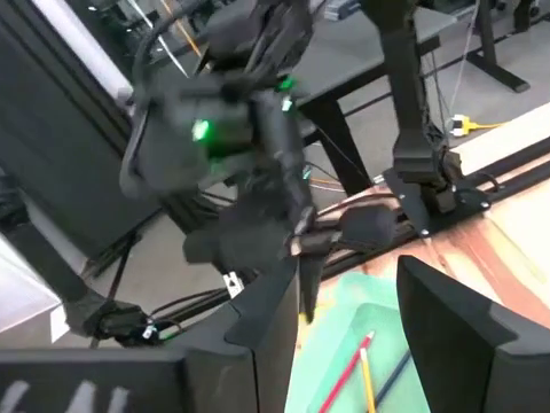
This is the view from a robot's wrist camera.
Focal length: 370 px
Determine the lateral and vertical displacement of the end effector required to align it with the dark pencil at (395, 376) in the gripper's own frame. Use cm. No need to be exact. Use signs: + is right and down.
=> (9, 33)
How far forward must the end effector still travel before its fingertips draw level with the dark pencil at (395, 376)? Use cm. No need to be exact.
=> 28
